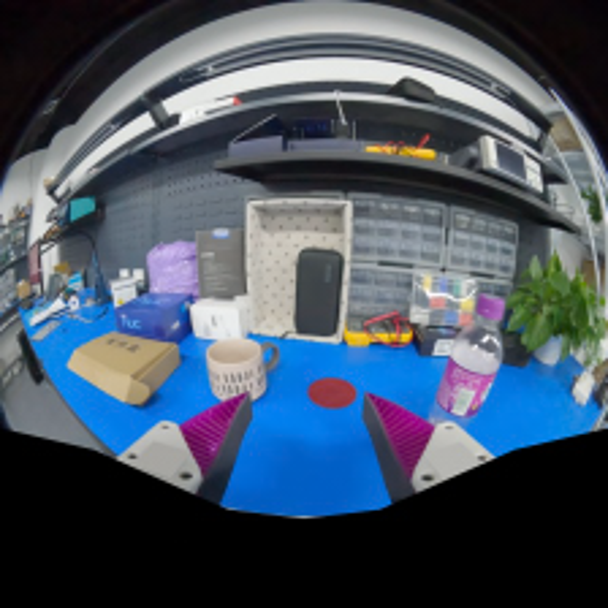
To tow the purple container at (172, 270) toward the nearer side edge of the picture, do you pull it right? no
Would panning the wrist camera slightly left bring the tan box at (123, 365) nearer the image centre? yes
